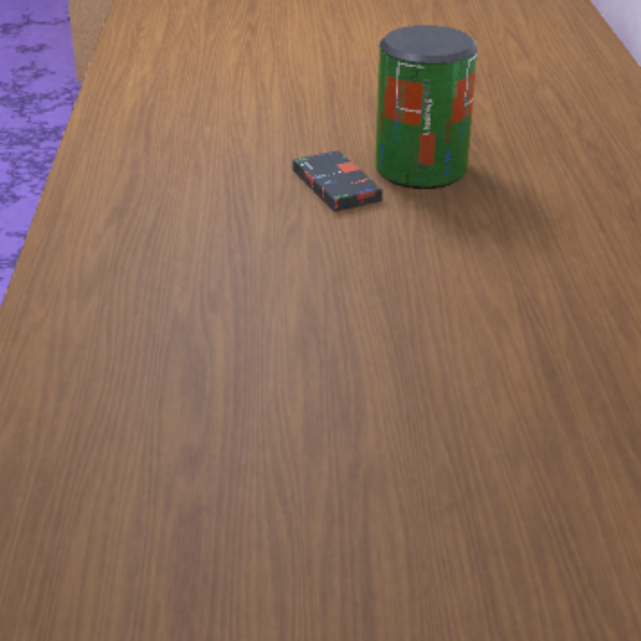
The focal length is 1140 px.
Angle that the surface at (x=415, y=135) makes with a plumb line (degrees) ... 0
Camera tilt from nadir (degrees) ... 56
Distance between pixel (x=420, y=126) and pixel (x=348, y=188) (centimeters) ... 7.1
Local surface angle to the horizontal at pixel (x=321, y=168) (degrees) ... 0
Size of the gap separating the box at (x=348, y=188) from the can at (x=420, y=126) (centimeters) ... 1.6
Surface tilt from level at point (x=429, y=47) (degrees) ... 1
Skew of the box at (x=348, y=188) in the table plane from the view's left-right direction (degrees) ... 65
